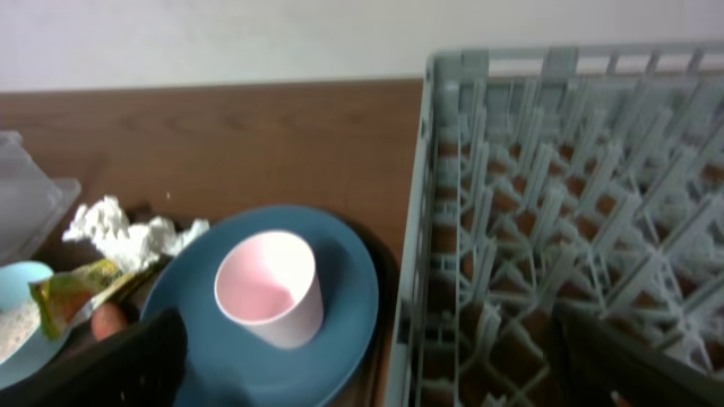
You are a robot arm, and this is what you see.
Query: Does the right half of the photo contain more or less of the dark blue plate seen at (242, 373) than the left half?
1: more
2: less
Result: 2
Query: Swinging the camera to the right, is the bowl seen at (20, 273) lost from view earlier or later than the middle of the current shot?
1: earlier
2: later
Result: 1
